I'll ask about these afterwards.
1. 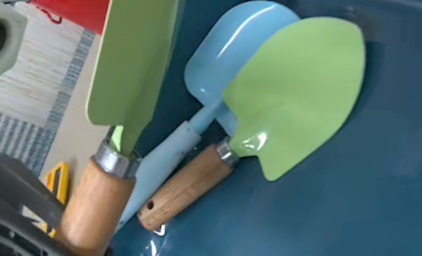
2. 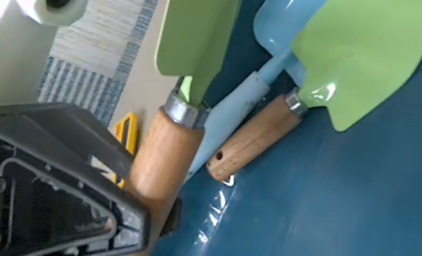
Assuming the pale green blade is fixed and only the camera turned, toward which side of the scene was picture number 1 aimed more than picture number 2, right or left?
right
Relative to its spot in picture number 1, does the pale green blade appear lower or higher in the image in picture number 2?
higher
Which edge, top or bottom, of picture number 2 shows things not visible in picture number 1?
bottom
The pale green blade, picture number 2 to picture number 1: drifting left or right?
left
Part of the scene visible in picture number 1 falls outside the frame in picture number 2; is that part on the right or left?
right
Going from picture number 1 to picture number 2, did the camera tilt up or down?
down
